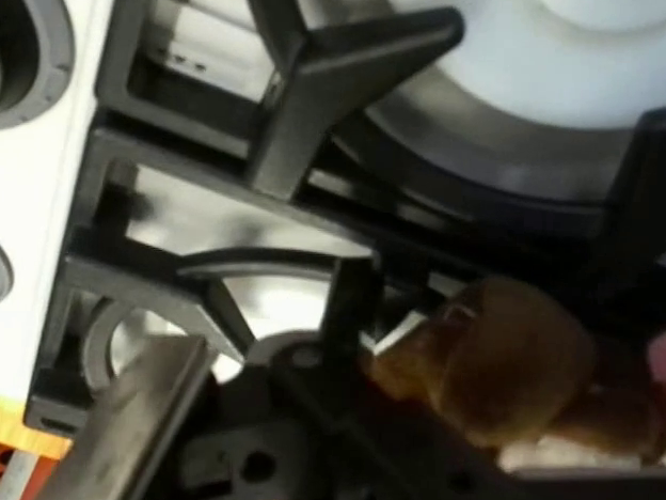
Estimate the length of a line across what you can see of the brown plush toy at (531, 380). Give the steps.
Physical size ≈ 2.8 cm
Endpoints: (511, 446), (556, 302)
Size in pixels = √((556 - 511)² + (446 - 302)²) = 151 px
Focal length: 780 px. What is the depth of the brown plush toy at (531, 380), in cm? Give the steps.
Depth = focal length × physical size / size in pixels = 780 × 2.8 / 151 = 14.5 cm
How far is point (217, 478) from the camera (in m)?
0.102
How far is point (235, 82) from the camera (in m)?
0.150
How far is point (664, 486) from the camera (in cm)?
8.9
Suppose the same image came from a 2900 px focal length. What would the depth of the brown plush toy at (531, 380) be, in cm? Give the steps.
Depth = focal length × physical size / size in pixels = 2900 × 2.8 / 151 = 53.8 cm
